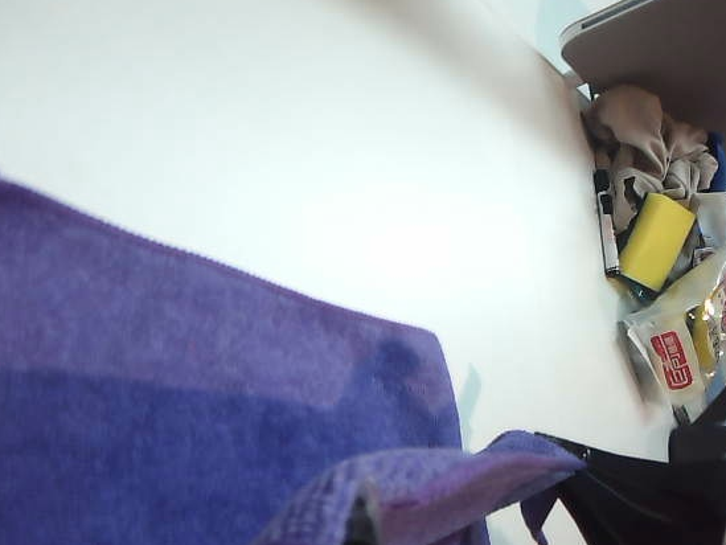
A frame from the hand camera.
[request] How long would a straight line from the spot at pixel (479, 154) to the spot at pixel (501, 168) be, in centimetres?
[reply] Approx. 3.8 cm.
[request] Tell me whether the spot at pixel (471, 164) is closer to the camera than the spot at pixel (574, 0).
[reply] Yes.
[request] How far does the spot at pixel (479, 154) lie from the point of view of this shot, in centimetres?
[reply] Approx. 50.2 cm.
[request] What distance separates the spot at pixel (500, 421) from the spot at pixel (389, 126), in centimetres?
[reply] Approx. 22.3 cm.
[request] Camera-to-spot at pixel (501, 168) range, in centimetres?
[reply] Approx. 53.0 cm.
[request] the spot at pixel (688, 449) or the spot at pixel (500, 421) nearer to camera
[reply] The spot at pixel (500, 421).
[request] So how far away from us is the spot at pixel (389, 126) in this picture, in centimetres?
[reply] Approx. 40.2 cm.
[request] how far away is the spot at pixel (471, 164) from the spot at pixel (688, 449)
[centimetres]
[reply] Approx. 49.4 cm.
